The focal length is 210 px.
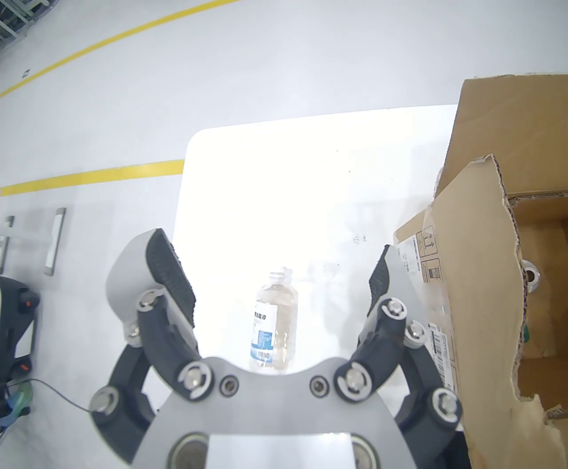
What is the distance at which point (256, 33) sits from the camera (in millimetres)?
1375

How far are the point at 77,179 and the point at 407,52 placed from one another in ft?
7.627

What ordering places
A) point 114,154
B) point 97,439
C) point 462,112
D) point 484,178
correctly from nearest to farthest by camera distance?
1. point 484,178
2. point 462,112
3. point 97,439
4. point 114,154

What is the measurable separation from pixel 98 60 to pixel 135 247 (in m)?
2.736

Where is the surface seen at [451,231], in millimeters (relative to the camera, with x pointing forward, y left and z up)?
(181, -154, 4)

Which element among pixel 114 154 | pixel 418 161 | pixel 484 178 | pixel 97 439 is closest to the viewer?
pixel 484 178

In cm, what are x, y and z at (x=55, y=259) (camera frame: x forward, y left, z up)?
(137.0, 153.1, -15.8)

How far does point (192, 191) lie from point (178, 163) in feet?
3.147

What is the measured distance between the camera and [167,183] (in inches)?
50.59

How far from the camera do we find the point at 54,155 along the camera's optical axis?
5.267 ft

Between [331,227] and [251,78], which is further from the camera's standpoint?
[251,78]

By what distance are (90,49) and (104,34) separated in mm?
199

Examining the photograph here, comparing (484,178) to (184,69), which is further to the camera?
(184,69)

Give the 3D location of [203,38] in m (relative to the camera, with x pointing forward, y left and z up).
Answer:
(1.471, 0.544, 1.451)

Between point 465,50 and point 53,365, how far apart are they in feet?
10.126

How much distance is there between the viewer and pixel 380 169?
16.41 inches

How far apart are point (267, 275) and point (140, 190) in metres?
1.286

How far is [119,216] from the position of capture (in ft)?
4.320

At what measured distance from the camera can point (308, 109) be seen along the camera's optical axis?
3.873 feet

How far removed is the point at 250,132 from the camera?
0.502 m

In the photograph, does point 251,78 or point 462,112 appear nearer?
point 462,112

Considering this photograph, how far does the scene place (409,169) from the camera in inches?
15.89

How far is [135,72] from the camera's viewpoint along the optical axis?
1.564 metres
